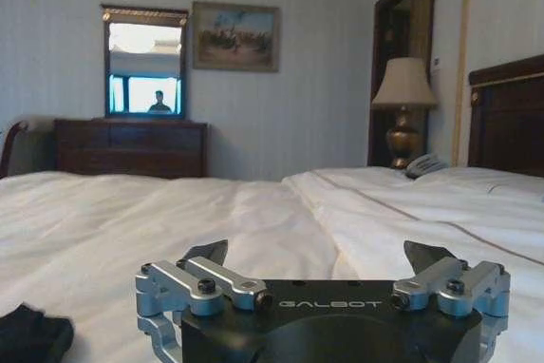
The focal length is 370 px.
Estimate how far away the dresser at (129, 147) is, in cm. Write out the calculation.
Physical size ≈ 113.0 cm
Opposite edges: (57, 147), (206, 149)
Size in pixels = √((206 - 57)² + (149 - 147)²) = 149 px
Distance = focal length · physical size / size in pixels = 370 · 113.0 / 149 = 280.6 cm
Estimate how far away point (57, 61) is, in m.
3.219
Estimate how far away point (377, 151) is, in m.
3.598
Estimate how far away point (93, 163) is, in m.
2.903
